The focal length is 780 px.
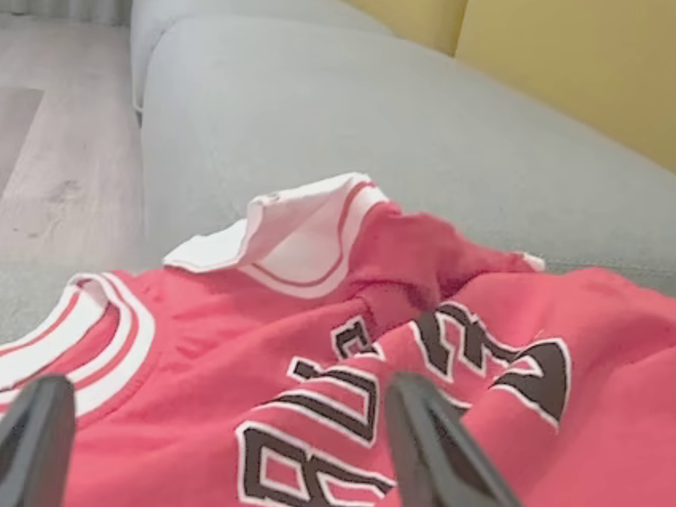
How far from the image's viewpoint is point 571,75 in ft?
4.129

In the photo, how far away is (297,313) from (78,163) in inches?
57.18

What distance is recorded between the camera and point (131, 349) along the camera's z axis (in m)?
0.284

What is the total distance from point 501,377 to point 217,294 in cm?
13.0

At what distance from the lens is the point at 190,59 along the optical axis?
1.144 m

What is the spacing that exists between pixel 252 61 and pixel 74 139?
0.938 metres

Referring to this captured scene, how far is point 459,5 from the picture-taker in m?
1.697

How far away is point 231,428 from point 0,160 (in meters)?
1.547

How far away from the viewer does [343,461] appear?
0.246 metres

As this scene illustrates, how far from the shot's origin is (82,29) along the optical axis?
126.38 inches

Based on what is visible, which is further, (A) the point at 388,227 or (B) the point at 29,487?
(A) the point at 388,227

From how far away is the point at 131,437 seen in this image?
0.236 m

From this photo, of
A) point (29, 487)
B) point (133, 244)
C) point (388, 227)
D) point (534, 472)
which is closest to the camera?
point (29, 487)

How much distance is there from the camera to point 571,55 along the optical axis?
1260 millimetres

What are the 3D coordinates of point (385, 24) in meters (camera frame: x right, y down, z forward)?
(0.108, -0.568, 2.053)

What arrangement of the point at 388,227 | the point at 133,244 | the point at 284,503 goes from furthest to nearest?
1. the point at 133,244
2. the point at 388,227
3. the point at 284,503

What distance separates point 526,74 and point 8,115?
4.118 ft

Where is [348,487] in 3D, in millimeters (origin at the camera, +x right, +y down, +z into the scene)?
(3, 73, 241)

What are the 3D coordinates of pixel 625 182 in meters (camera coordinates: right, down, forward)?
(0.269, -0.065, 0.793)

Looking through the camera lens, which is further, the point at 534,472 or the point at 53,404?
the point at 534,472

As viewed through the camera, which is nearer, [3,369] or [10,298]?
[3,369]

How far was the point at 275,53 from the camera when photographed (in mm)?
1130

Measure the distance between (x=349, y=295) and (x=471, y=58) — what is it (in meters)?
1.344
